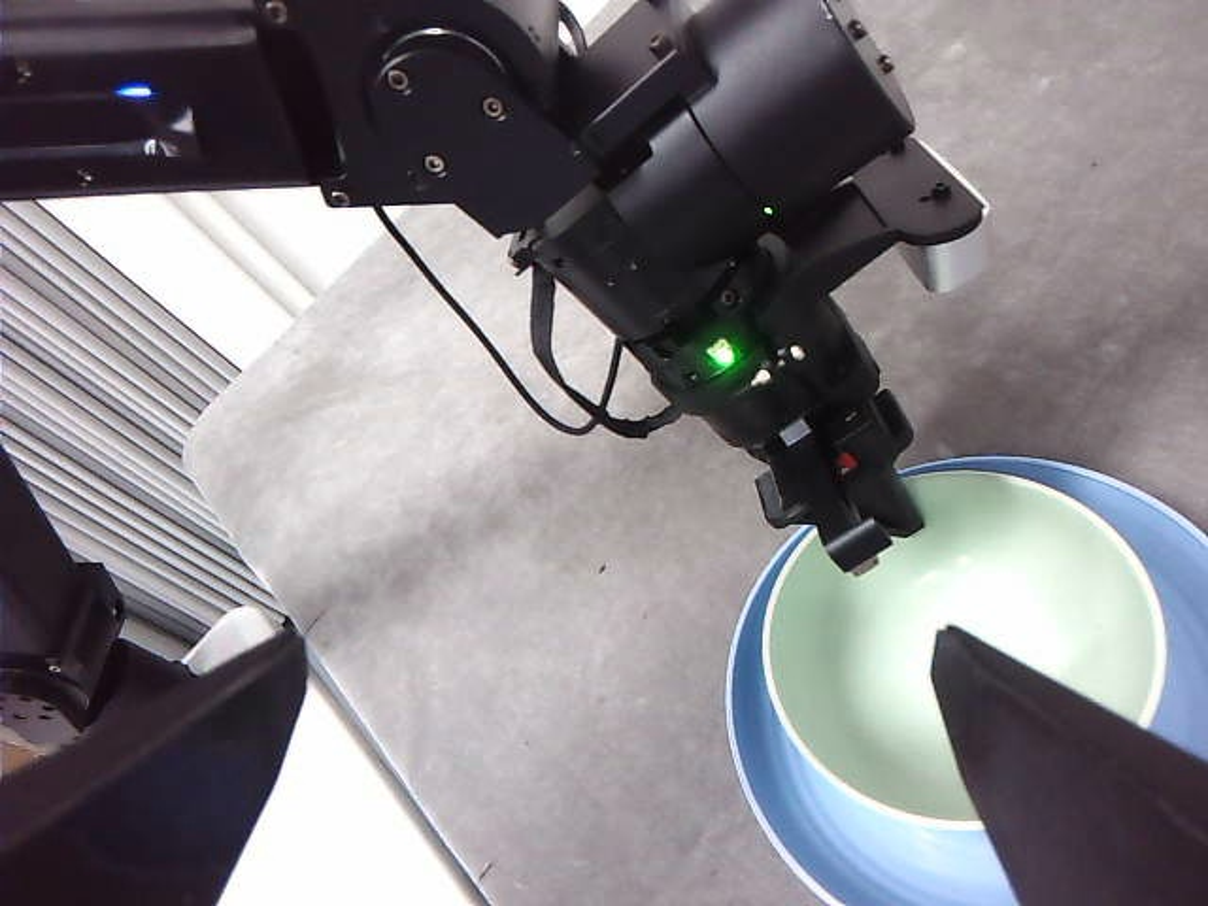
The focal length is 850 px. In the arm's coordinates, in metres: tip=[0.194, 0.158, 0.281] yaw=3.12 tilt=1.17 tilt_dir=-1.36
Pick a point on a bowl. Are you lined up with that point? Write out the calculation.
Bowl: at (1012, 565)
Spot straight below the gripper: below the image
Offset right in the image ~ 0.058 m
Offset up in the image ~ 0.146 m
Image right, in the arm's axes = (cos(yaw), sin(yaw)) = (cos(3.12), sin(3.12)) = (-1.000, 0.022)
Image up, in the arm's axes = (-sin(yaw), cos(yaw)) = (-0.022, -1.000)
Move = offset right * image right + offset up * image up = 0.058 * (-1.000, 0.022) + 0.146 * (-0.022, -1.000) = (-0.061, -0.145) m
New position = tip + move = (0.194, 0.158) + (-0.061, -0.145) = (0.133, 0.013) m
Distance to move = sqrt((-0.061)**2 + (-0.145)**2) = 0.157 m
Lined up (within 0.02 m)? 0.157 >= 0.02, so no
